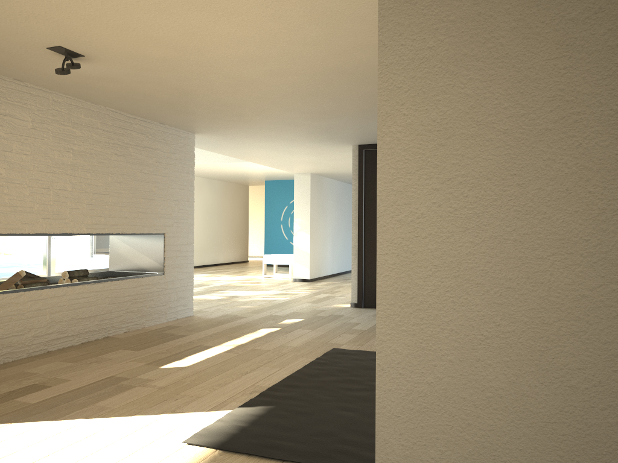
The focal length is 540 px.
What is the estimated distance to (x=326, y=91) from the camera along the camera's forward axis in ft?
13.1

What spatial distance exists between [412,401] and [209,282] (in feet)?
27.4

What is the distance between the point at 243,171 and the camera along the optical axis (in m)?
11.6

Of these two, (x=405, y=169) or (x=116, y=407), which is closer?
(x=405, y=169)

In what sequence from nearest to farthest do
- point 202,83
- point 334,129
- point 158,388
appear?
point 158,388 < point 202,83 < point 334,129

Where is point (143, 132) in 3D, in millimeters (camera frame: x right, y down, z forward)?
(-1535, -853, 4976)

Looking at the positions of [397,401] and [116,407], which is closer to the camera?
[397,401]

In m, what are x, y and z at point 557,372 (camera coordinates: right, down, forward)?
(0.54, 0.32, 1.17)

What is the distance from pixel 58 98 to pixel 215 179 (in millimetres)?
9594

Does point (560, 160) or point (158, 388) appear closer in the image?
point (560, 160)

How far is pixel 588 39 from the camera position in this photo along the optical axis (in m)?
1.16

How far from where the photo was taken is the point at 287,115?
4.80 m

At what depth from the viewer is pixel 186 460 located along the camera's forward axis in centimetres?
212

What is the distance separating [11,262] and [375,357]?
6.90m

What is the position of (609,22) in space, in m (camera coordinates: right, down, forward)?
(0.64, -0.43, 1.14)

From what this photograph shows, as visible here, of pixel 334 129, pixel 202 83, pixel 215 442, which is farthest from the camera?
pixel 334 129

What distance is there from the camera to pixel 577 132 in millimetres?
1160

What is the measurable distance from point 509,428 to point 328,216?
924 centimetres

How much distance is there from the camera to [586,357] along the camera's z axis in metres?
1.15

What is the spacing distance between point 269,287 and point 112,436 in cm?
629

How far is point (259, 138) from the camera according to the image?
236 inches

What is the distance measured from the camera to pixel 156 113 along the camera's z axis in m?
4.77

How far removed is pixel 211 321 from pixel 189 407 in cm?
263
